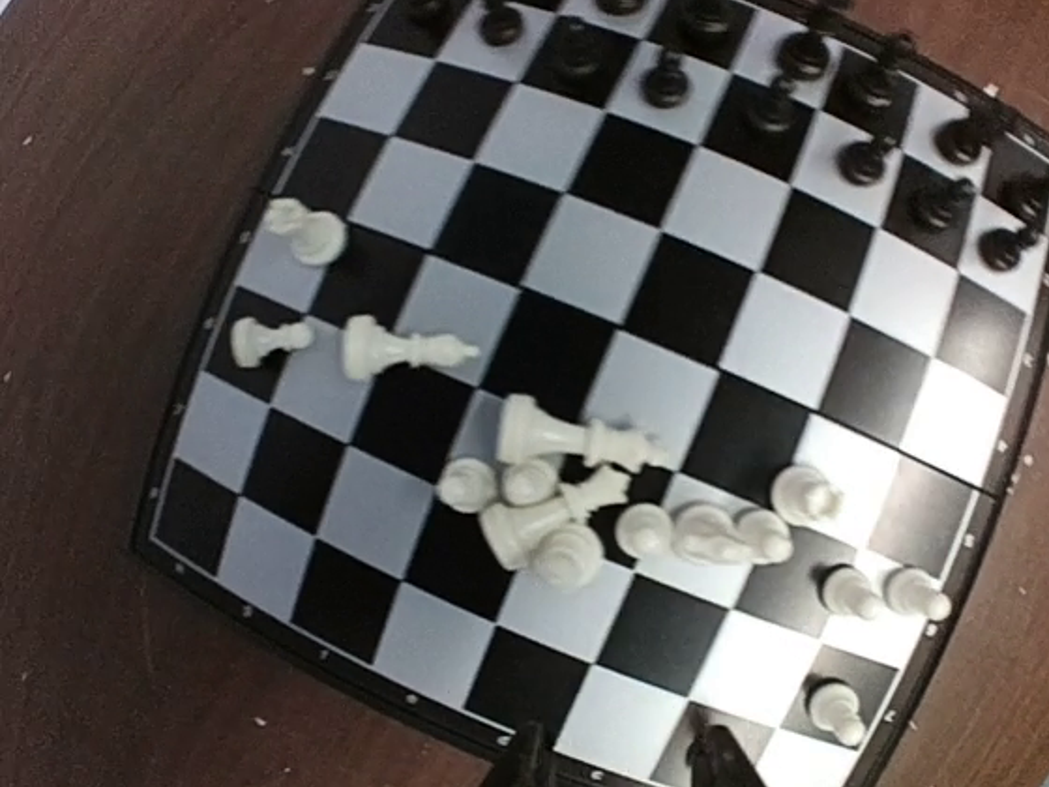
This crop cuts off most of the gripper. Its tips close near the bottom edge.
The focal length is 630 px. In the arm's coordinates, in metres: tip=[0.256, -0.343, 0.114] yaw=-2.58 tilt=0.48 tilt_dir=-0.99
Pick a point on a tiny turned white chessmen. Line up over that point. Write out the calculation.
Tiny turned white chessmen: pixel (531, 435)
Going straight down, the gripper lands at: (625, 623)
Offset right in the image ≈ -0.025 m
Offset up in the image ≈ 0.055 m
Image right, in the arm's axes = (cos(yaw), sin(yaw)) = (cos(-2.58), sin(-2.58)) = (-0.846, -0.533)
Image up, in the arm's axes = (-sin(yaw), cos(yaw)) = (0.533, -0.846)
Move = offset right × image right + offset up × image up = -0.025 × (-0.846, -0.533) + 0.055 × (0.533, -0.846) = (0.050, -0.033) m
Goal = tip + move = (0.256, -0.343) + (0.050, -0.033) = (0.306, -0.376) m
Length of the move = √(0.050² + (-0.033)²) = 0.060 m
Already lined up (within 0.02 m)? 0.060 ≥ 0.02, so no
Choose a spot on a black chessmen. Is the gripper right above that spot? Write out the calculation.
Black chessmen: pixel (664, 85)
Going straight down, the gripper lands at: (625, 623)
Offset right in the image ≈ 0.011 m
Offset up in the image ≈ 0.164 m
Image right, in the arm's axes = (cos(yaw), sin(yaw)) = (cos(-2.58), sin(-2.58)) = (-0.846, -0.533)
Image up, in the arm's axes = (-sin(yaw), cos(yaw)) = (0.533, -0.846)
Move = offset right × image right + offset up × image up = 0.011 × (-0.846, -0.533) + 0.164 × (0.533, -0.846) = (0.078, -0.145) m
Goal = tip + move = (0.256, -0.343) + (0.078, -0.145) = (0.334, -0.488) m
Length of the move = √(0.078² + (-0.145)²) = 0.165 m
Lined up (within 0.02 m)? 0.165 ≥ 0.02, so no
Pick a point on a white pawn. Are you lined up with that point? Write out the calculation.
White pawn: pixel (251, 341)
Going straight down, the gripper lands at: (625, 623)
Offset right in the image ≈ -0.115 m
Offset up in the image ≈ 0.083 m
Image right, in the arm's axes = (cos(yaw), sin(yaw)) = (cos(-2.58), sin(-2.58)) = (-0.846, -0.533)
Image up, in the arm's axes = (-sin(yaw), cos(yaw)) = (0.533, -0.846)
Move = offset right × image right + offset up × image up = -0.115 × (-0.846, -0.533) + 0.083 × (0.533, -0.846) = (0.142, -0.009) m
Goal = tip + move = (0.256, -0.343) + (0.142, -0.009) = (0.398, -0.352) m
Length of the move = √(0.142² + (-0.009)²) = 0.142 m
Lined up (within 0.02 m)? 0.142 ≥ 0.02, so no
